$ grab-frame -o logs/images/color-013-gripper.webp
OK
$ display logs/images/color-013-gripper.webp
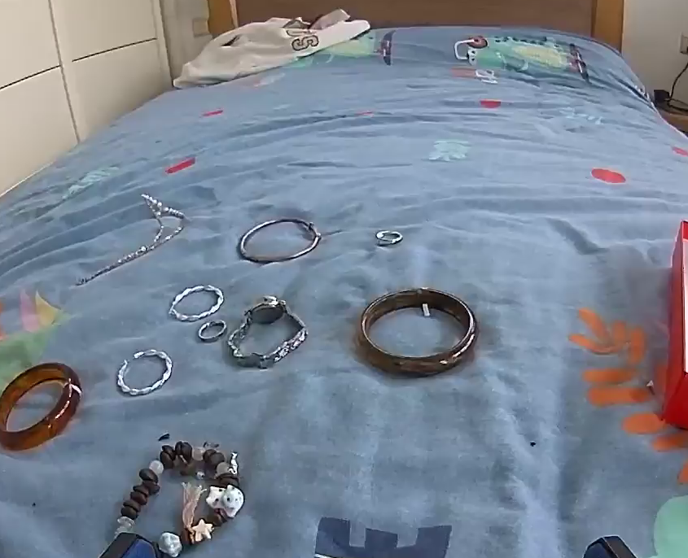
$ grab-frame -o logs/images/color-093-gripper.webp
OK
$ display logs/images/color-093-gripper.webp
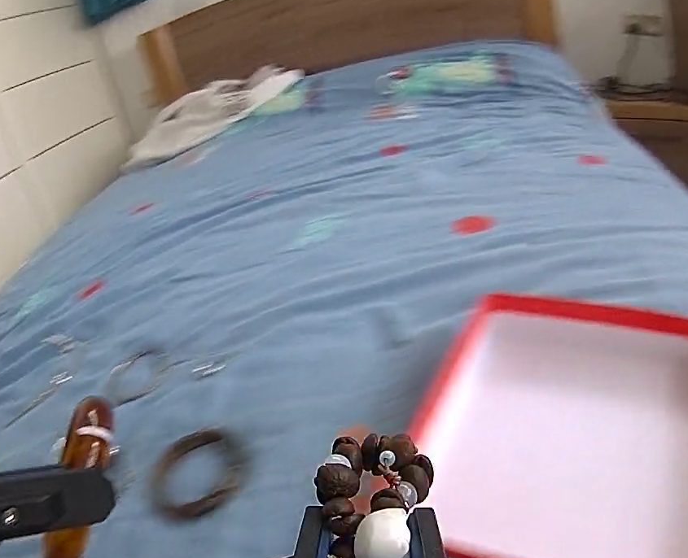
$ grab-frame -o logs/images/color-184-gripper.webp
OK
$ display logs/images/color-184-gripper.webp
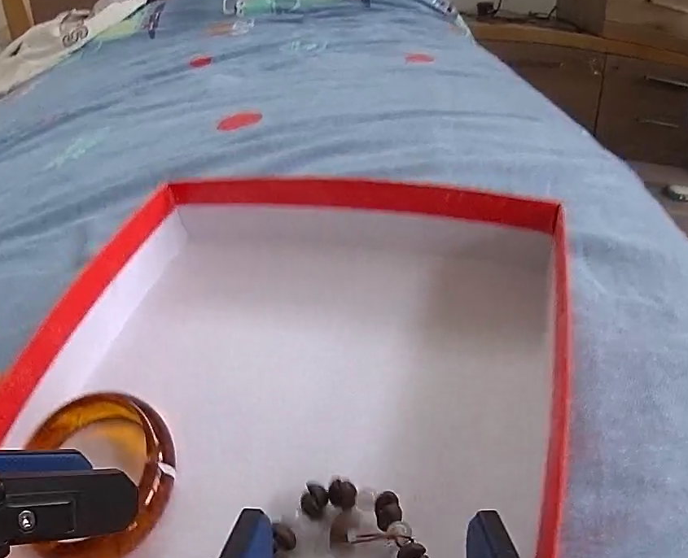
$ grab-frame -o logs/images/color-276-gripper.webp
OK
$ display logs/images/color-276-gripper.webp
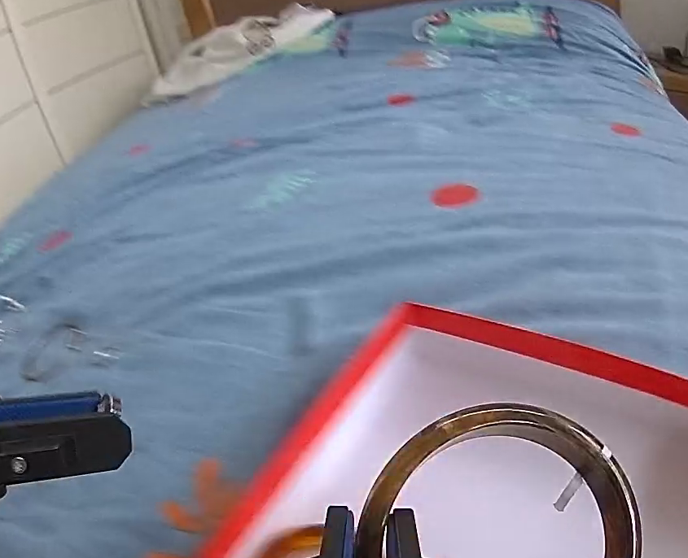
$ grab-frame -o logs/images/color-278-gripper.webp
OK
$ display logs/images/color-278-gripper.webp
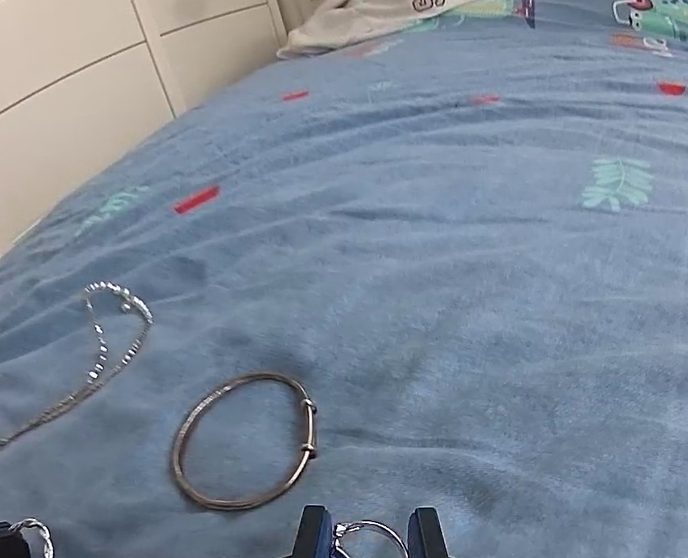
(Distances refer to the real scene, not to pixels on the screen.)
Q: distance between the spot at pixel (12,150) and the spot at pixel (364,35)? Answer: 88.3 cm
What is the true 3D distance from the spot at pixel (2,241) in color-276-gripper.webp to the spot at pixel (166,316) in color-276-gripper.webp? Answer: 65.2 cm
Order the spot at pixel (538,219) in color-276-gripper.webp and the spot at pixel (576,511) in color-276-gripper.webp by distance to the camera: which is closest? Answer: The spot at pixel (576,511) in color-276-gripper.webp
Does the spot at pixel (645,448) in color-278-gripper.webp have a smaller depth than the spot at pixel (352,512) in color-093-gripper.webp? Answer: Nope
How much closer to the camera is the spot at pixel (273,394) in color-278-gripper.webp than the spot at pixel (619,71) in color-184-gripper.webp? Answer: 109.8 cm
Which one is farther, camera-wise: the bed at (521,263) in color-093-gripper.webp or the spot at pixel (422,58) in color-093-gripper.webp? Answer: The spot at pixel (422,58) in color-093-gripper.webp
